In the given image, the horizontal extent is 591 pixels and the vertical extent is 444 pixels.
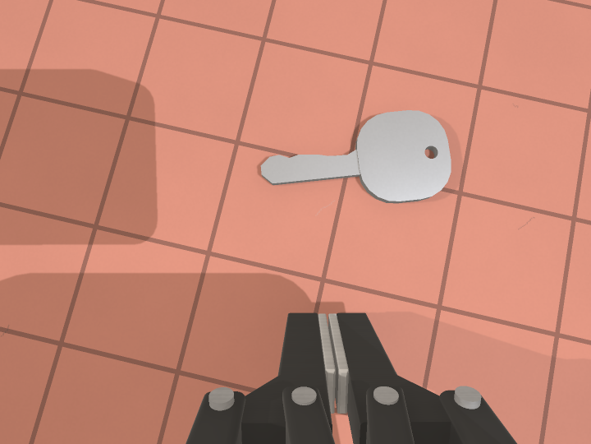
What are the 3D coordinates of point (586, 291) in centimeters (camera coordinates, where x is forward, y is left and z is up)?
(12.8, -8.7, -2.1)

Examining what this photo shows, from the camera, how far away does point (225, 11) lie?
0.140 metres

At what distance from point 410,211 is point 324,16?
0.069 meters

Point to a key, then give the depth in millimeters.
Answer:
(379, 159), 130 millimeters

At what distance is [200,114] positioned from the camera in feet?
0.444

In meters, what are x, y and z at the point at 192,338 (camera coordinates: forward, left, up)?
(0.126, 0.030, -0.034)

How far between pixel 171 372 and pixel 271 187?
0.061 m

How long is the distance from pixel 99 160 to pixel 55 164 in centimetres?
1.4

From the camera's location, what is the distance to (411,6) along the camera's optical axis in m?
0.141

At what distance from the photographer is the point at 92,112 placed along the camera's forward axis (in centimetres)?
13.5

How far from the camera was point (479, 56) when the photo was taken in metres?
0.138

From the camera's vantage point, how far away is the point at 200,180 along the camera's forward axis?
0.435ft

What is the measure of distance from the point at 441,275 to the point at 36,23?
0.494 ft

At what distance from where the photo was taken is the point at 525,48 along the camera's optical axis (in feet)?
0.455

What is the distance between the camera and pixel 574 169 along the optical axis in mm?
133
